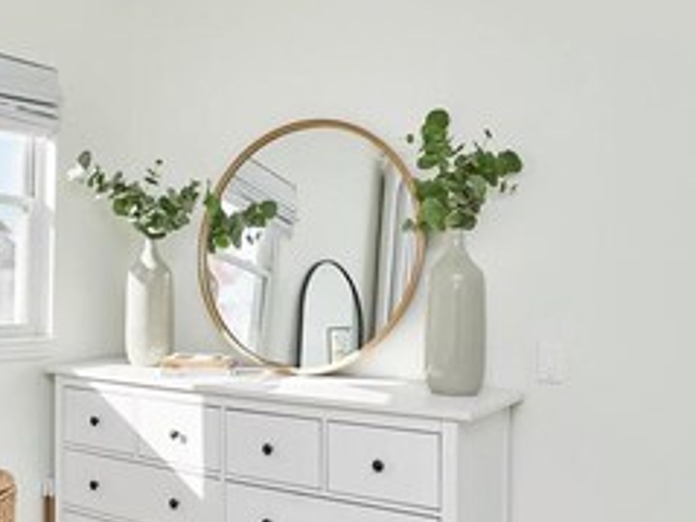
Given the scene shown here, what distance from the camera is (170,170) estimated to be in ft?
11.2

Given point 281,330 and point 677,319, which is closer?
point 677,319

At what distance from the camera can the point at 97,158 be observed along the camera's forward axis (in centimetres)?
336

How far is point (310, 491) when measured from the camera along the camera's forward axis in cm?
253

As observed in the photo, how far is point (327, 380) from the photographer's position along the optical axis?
2916 millimetres

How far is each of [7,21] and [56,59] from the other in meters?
0.24

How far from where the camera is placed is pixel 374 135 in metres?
3.00

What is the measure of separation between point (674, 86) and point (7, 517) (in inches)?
83.2

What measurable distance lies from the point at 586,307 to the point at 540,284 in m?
0.14

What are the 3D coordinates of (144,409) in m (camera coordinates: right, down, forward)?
(-0.65, 0.47, 2.80)

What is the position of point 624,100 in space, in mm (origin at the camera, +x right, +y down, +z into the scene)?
(731, -433, 2648)

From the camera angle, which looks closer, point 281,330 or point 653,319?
point 653,319

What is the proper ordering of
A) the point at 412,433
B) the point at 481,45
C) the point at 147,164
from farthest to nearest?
the point at 147,164
the point at 481,45
the point at 412,433

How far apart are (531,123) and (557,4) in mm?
341

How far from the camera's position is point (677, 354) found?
2.57m

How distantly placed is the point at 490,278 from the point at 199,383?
923 millimetres

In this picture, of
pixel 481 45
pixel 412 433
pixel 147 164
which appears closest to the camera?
pixel 412 433

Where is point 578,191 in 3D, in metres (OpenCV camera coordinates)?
(0.62, -0.19, 2.70)

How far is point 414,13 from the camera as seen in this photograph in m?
2.96

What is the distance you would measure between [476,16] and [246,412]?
1376 millimetres

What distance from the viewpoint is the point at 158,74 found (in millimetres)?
3460

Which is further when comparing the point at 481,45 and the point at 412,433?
the point at 481,45

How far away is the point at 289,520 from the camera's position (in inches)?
101
